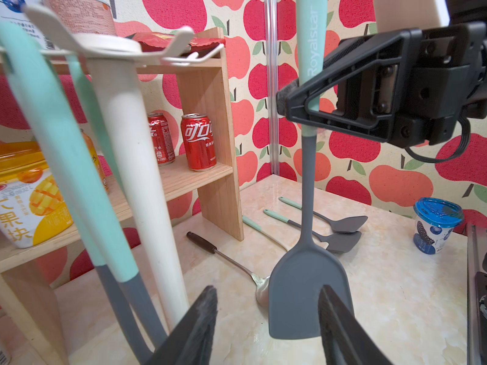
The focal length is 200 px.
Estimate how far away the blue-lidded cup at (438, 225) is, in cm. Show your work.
True size ≈ 12.1 cm
Edges: (438, 199), (438, 251)
Size in pixels = 251 − 199 = 52 px
Depth = focal length × true size / size in pixels = 200 × 12.1 / 52 = 46.5 cm
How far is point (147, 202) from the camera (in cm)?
11.3
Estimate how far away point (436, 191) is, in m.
0.631
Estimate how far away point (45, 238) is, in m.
0.272
